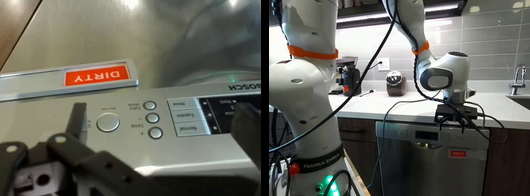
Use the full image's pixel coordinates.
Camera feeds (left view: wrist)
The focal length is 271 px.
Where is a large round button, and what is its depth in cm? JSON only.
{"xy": [108, 123], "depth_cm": 25.0}
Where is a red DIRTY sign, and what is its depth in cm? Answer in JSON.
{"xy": [96, 75], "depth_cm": 32.5}
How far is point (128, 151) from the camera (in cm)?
22.5
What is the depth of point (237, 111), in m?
0.155
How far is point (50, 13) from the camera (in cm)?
54.1
